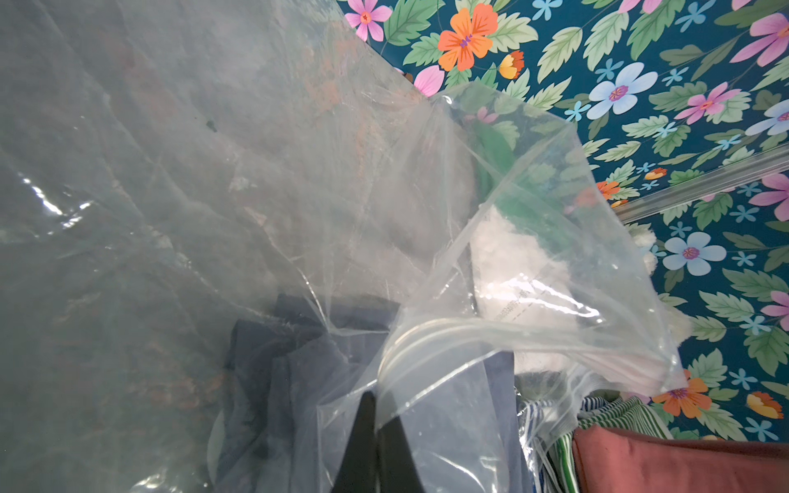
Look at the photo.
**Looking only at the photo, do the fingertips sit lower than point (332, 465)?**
No.

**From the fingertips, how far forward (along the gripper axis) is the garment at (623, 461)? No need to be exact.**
About 8cm.

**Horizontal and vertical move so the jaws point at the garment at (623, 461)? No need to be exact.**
22cm to the right / 18cm down.

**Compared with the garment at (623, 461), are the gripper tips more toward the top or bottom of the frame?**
Top.

